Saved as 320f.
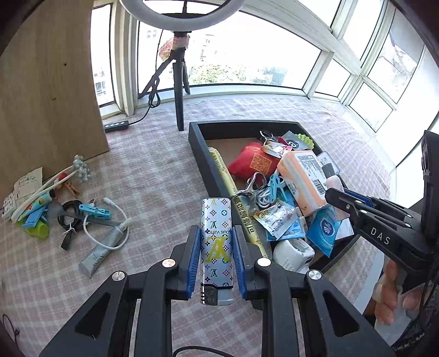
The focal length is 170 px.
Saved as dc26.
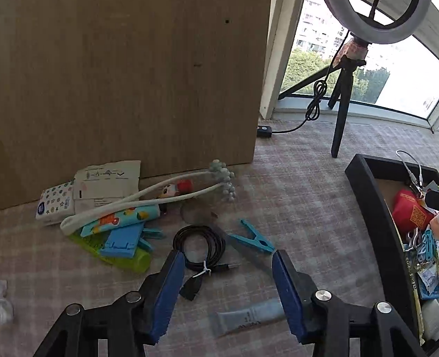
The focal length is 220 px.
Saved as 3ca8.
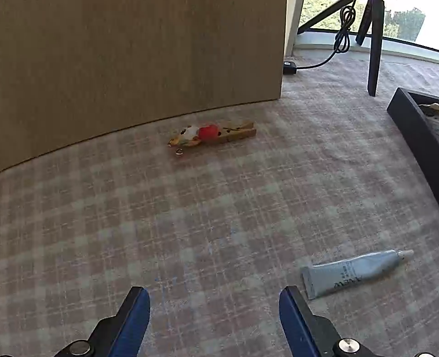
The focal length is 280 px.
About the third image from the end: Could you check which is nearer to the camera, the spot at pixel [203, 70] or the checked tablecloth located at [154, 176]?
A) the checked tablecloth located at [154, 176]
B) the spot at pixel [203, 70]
A

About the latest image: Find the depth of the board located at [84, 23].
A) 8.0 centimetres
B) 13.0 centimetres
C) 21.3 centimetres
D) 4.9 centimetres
C

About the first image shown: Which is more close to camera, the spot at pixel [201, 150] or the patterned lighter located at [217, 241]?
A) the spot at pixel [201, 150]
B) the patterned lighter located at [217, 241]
B

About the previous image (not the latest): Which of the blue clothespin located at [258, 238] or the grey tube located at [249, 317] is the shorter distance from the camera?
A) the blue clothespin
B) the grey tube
B

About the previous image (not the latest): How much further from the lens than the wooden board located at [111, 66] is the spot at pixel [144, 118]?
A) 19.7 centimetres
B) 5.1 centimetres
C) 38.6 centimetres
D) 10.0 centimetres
B

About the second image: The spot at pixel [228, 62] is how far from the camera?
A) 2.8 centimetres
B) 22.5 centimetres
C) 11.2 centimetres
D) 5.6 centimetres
B

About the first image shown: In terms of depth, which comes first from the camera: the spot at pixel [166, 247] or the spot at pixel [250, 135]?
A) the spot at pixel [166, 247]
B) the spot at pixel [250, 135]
A

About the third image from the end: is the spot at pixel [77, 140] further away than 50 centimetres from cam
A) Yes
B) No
B

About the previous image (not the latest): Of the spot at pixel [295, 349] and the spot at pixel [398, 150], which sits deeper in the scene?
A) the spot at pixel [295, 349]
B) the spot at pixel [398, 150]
B

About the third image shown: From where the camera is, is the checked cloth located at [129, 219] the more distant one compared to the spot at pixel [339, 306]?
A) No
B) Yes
B

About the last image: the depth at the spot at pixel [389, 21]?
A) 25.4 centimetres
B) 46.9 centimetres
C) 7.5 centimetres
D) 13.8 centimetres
B

